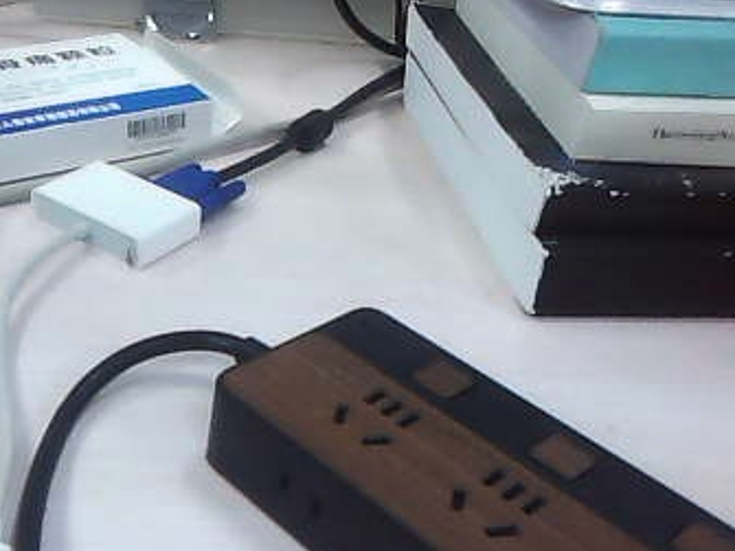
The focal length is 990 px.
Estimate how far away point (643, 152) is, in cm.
39.0
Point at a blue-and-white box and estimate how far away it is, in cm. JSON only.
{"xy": [1, 115], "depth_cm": 45.1}
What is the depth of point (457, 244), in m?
0.431
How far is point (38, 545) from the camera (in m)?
0.275
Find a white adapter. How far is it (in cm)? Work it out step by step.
Pixel: (119, 209)
Edges: (53, 179), (185, 245)
Size in pixels = sqrt((185 - 53)**2 + (245 - 179)**2) = 148 px
Real size ~ 6.3 cm
Depth = focal length * real size / size in pixels = 990 * 6.3 / 148 = 42.1 cm
